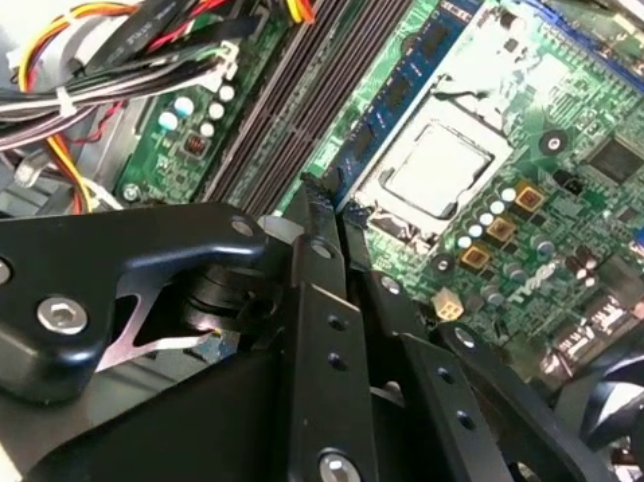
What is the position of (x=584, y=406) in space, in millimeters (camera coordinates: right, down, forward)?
(113, 71, 235)

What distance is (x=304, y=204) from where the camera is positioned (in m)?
0.151

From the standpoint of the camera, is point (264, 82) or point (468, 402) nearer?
point (468, 402)

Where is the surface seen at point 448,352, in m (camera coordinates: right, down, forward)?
(0.024, 0.021, 0.104)

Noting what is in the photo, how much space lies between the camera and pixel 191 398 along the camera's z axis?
71mm

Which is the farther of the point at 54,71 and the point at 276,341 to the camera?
the point at 54,71

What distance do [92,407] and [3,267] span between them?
23mm

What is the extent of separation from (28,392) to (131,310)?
2.9cm

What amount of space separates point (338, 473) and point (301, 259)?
0.186 feet

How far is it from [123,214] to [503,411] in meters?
0.082

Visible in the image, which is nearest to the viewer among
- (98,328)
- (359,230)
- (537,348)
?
(98,328)

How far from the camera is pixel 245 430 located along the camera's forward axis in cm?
7.1

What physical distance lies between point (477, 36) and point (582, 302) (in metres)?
0.151

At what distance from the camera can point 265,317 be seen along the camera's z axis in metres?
0.112

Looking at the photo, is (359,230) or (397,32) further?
(397,32)

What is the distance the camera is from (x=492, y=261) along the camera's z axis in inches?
10.53

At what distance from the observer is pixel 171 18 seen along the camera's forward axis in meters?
0.151

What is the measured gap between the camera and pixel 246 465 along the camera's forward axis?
6.6cm

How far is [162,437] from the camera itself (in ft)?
0.208

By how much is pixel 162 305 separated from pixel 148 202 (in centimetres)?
14.7

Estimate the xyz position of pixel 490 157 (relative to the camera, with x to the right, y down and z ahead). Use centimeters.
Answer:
(7.2, -3.6, 23.5)

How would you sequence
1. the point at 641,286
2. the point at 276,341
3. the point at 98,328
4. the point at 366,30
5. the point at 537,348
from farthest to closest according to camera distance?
the point at 537,348
the point at 641,286
the point at 366,30
the point at 276,341
the point at 98,328

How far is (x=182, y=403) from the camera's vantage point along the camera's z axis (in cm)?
6.9
